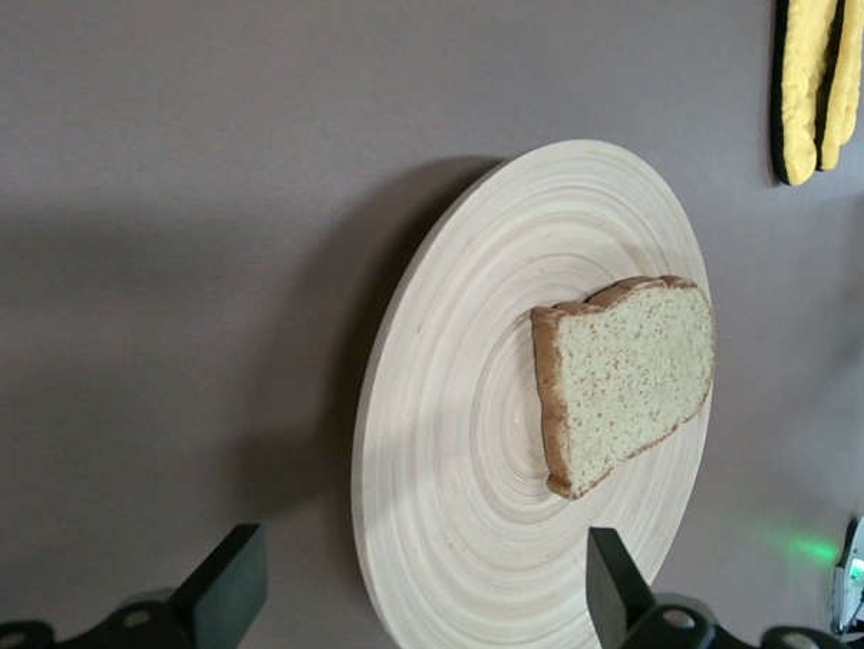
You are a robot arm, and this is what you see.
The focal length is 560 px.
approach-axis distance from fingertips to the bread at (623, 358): 17.6 cm
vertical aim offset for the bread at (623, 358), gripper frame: up by 4.3 cm
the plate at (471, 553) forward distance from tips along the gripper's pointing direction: 12.0 cm
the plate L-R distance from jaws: right by 1.6 cm
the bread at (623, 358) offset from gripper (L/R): right by 10.8 cm
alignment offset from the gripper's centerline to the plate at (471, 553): right by 1.6 cm, then down by 5.4 cm
